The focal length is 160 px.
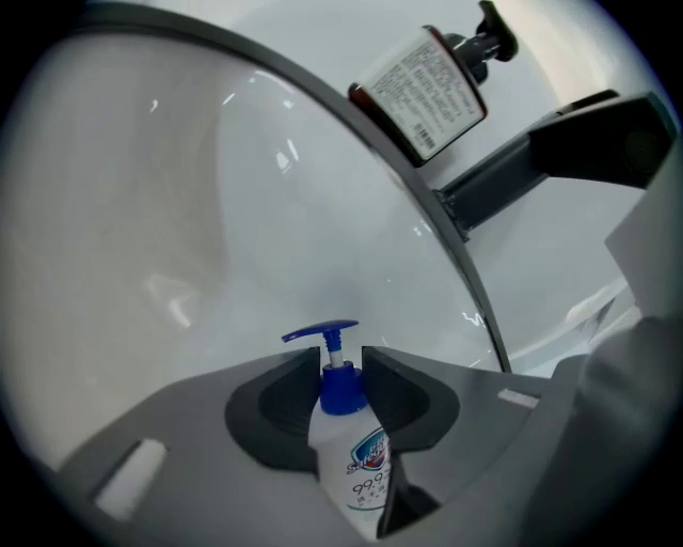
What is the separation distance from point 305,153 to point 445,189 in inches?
4.55

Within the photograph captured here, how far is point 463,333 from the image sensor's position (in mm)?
142

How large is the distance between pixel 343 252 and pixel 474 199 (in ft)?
0.38

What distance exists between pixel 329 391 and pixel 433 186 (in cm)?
22.5

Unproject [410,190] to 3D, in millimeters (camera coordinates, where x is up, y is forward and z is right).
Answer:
(50, 87, 41)

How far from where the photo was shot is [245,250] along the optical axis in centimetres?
9.7

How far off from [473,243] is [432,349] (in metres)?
0.16

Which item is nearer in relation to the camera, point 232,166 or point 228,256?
point 232,166

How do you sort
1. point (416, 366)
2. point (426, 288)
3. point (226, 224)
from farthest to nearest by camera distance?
1. point (426, 288)
2. point (226, 224)
3. point (416, 366)

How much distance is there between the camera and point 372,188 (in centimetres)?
8.4

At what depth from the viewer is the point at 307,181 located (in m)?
0.08

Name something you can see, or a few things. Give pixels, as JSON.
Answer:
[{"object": "white pump bottle", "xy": [358, 471]}]

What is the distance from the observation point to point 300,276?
0.354 ft

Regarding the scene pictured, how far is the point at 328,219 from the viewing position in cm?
9.1

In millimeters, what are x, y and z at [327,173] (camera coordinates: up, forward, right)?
(54, 79, -8)

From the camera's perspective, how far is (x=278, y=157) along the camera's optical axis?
0.07 m

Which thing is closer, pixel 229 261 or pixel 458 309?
pixel 229 261

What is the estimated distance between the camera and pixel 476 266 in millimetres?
210
